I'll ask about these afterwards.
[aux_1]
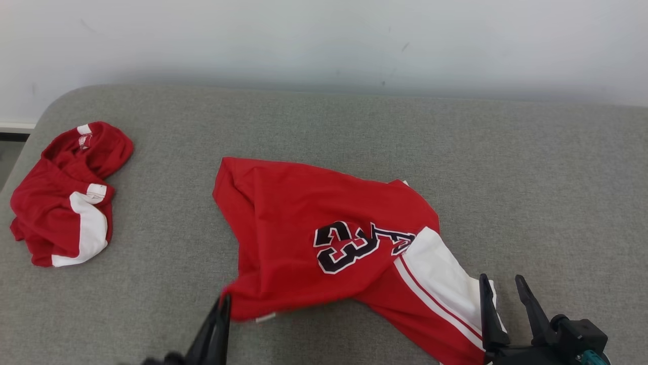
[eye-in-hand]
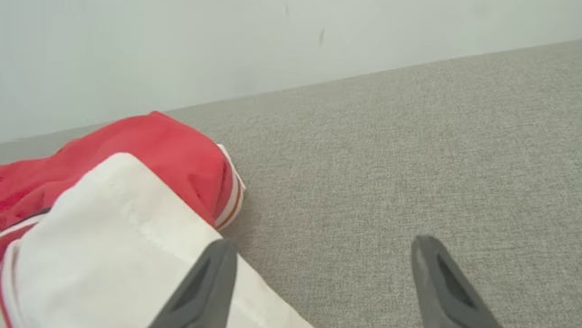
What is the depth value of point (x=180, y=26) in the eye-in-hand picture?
586 mm.
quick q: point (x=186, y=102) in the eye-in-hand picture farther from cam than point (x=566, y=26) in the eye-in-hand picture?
Yes.
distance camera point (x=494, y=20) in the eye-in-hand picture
498 mm.
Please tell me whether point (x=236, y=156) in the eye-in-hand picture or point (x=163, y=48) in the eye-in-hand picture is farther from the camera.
Point (x=163, y=48) in the eye-in-hand picture.
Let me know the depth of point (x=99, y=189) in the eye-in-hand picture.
165 mm.
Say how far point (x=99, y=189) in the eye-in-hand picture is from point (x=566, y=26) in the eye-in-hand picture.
518 mm.
